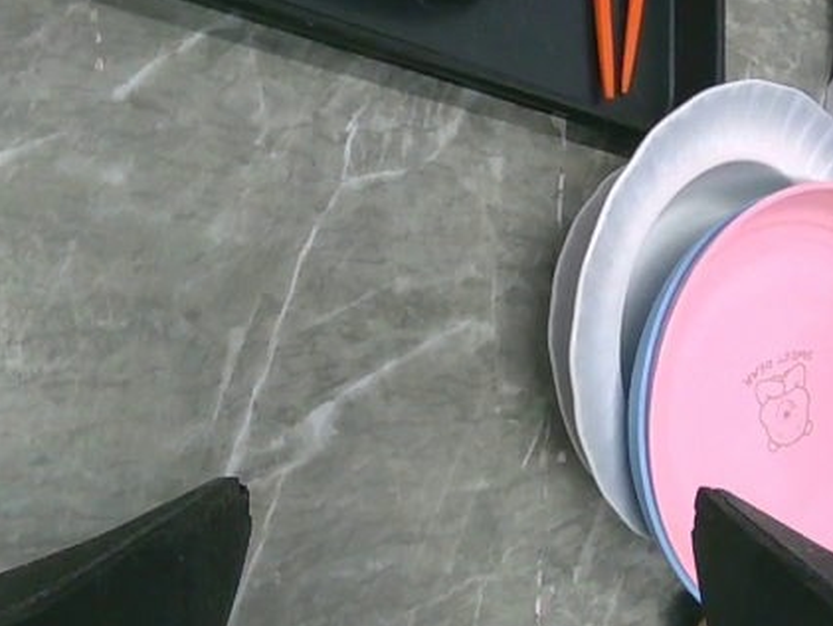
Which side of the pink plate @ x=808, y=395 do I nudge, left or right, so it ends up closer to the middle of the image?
right

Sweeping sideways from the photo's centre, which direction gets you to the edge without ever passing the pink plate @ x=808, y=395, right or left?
left

